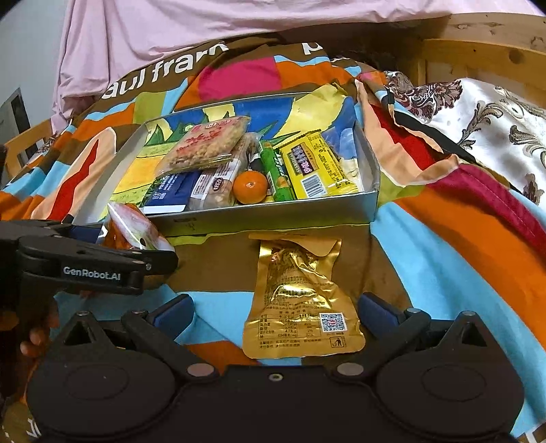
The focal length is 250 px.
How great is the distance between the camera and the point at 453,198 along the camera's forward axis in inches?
6.00

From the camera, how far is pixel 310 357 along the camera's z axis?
0.11 meters

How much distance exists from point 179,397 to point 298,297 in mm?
101

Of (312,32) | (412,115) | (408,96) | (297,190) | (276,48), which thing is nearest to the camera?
(297,190)

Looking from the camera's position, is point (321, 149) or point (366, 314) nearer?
point (366, 314)

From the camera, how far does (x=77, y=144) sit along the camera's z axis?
14.74 inches

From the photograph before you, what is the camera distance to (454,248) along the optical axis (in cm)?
12.4

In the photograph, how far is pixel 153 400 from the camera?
0.04 m

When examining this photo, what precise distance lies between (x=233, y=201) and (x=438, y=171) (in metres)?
0.18

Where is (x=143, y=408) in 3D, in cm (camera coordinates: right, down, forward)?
(-2.7, 3.6, 3.8)

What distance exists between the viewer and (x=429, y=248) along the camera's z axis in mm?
146

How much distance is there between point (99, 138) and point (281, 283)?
0.46 m

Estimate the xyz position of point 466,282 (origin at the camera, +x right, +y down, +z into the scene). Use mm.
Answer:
(100, 25, 105)

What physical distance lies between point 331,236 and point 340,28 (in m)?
0.64

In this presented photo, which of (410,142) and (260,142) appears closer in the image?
(410,142)

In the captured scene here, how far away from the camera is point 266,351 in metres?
0.11

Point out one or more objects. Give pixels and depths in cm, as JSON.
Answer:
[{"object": "bedspread", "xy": [443, 272], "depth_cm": 12.5}, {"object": "gold foil packet", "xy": [300, 300], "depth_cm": 13.8}]

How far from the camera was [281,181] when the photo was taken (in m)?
0.23
